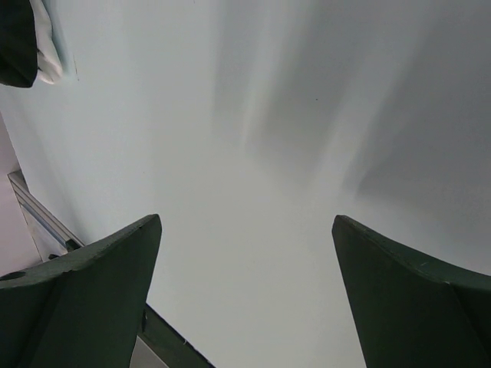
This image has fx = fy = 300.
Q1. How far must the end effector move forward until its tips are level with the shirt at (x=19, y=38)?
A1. 16.2 cm

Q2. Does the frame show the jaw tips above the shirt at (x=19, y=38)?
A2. Nope

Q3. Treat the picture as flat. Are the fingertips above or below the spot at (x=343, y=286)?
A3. Above

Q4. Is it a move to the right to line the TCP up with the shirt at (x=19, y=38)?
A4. Nope

